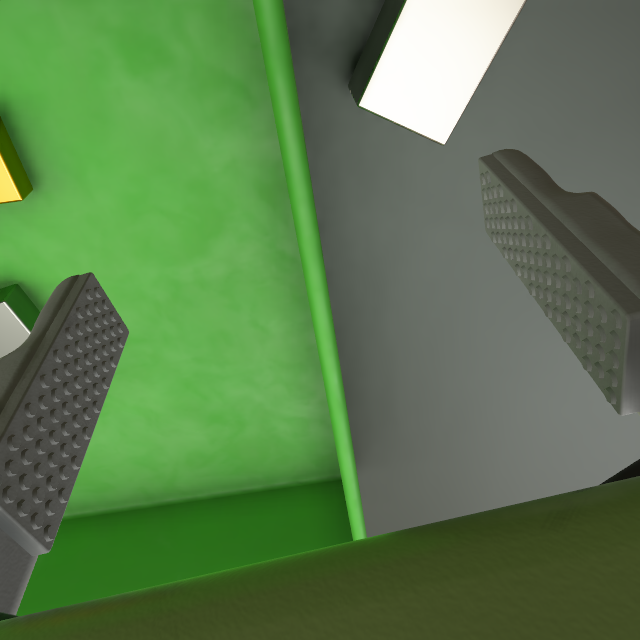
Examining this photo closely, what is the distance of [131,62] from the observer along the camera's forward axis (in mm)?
318

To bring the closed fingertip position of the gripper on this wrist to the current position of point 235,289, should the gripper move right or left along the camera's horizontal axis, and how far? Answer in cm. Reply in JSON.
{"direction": "left", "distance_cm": 5.8}

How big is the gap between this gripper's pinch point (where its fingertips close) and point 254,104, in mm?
228

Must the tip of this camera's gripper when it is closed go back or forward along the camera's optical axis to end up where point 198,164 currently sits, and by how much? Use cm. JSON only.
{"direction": "forward", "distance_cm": 21.2}

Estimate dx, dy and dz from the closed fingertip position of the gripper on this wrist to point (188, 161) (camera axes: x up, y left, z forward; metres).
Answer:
(0.087, 0.079, 0.210)

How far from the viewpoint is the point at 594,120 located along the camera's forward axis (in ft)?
1.205

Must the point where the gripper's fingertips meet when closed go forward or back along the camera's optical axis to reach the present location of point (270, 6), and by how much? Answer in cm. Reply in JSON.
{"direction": "forward", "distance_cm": 4.1}

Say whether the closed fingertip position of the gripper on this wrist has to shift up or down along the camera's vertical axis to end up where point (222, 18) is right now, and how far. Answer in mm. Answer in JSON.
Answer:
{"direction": "up", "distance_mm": 156}

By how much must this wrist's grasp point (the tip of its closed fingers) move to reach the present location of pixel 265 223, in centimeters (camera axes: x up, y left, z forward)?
(5.1, 3.1, 24.0)

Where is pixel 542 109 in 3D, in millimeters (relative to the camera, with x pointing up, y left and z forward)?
(142, -151, 360)

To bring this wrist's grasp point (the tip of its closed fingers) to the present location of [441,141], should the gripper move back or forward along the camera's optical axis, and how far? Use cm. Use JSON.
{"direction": "forward", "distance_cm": 17.3}

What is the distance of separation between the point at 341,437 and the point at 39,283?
0.258 metres

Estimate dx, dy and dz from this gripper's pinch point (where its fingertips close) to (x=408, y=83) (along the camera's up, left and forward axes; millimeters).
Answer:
(114, -58, 153)

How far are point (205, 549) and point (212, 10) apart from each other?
45.1cm

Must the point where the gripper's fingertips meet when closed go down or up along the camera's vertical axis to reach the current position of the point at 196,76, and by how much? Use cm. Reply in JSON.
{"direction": "up", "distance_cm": 13.0}

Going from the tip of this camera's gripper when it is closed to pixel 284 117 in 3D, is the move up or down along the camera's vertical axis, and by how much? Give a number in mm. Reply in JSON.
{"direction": "up", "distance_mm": 60}

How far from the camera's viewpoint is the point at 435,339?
47.1 centimetres

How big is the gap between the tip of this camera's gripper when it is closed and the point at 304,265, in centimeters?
10.4

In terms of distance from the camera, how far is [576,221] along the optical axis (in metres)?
0.098

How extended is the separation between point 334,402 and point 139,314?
0.202m
